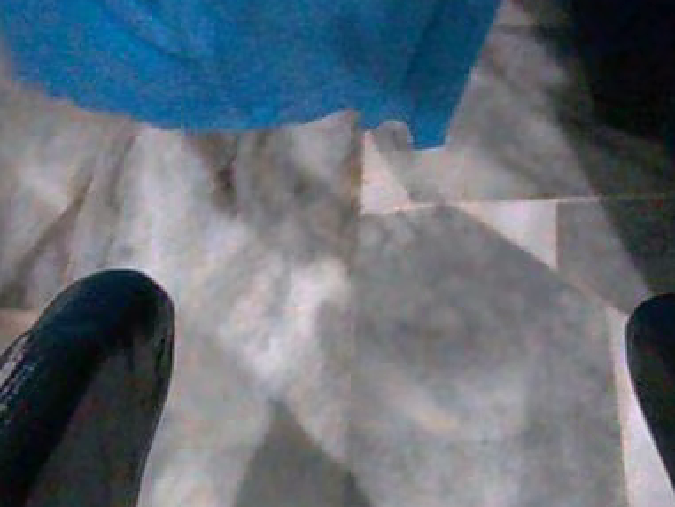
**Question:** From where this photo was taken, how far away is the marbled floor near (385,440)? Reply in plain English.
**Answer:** The marbled floor near (385,440) appears at a camera distance of 695 millimeters.

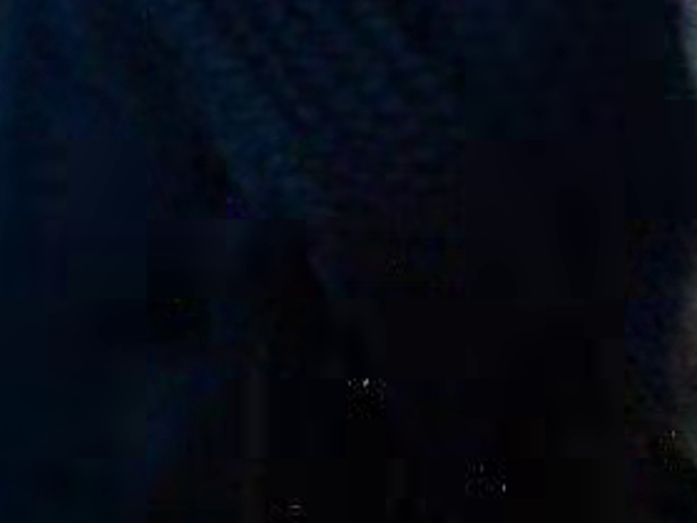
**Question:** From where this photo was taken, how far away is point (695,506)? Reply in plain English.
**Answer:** Point (695,506) appears at a camera distance of 67 millimeters.

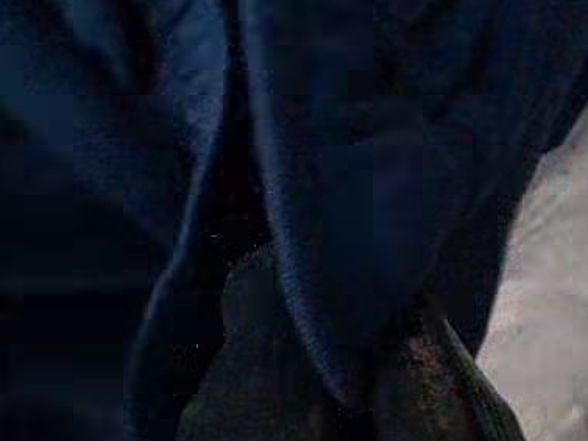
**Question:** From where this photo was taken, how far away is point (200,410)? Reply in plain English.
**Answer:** Point (200,410) appears at a camera distance of 60 millimeters.

